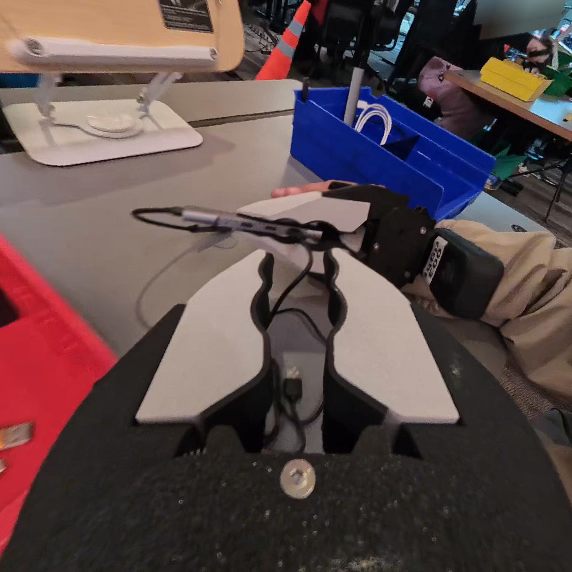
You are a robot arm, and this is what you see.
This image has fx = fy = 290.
Range to the surface at (447, 77) in inches? A rough figure will do. Leave out the unit.
55
Can you estimate how far the surface at (46, 402) is from the surface at (479, 332) in inches? A rough figure will do. Leave out the unit.
17
what depth is the surface at (46, 402) at
Give it in inches. A rough figure will do. Leave out the unit.
9
Is the separation between the surface at (487, 284) and the camera under 12 inches? (yes/no)
yes
How far does the surface at (479, 332) lie from the point of view of this shot in inches? A rough figure will do. Leave out the unit.
14
